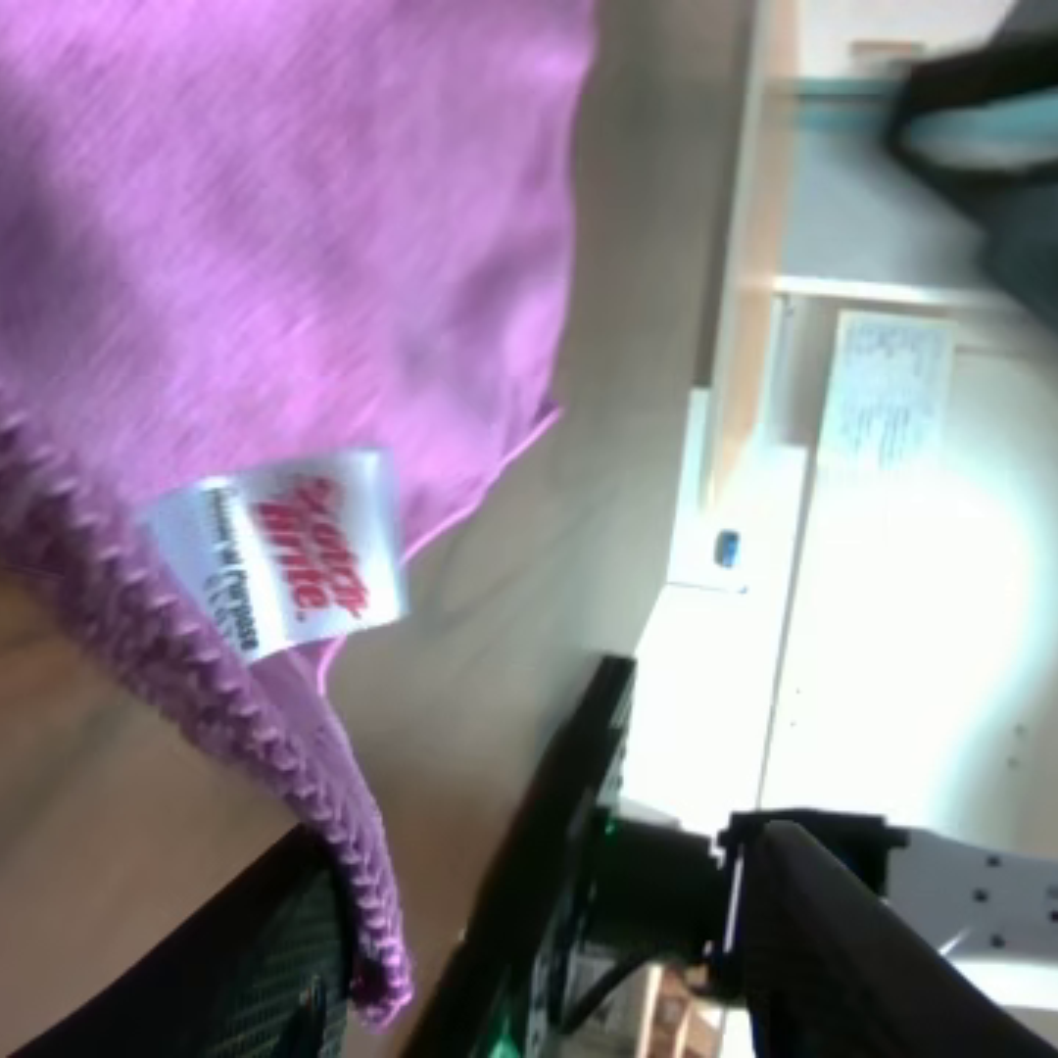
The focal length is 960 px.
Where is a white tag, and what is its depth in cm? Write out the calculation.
Position in the image: (277, 533)
Endpoints: (260, 467), (309, 642)
Size in the image = √((309 − 260)² + (642 − 467)²) = 182 px
Actual size ≈ 3.0 cm
Depth = focal length × actual size ÷ size in the image = 960 × 3.0 ÷ 182 = 15.8 cm
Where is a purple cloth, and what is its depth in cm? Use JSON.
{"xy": [166, 230], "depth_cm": 13.1}
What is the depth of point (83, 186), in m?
0.116
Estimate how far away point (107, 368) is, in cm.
12.5
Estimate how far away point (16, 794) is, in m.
0.126
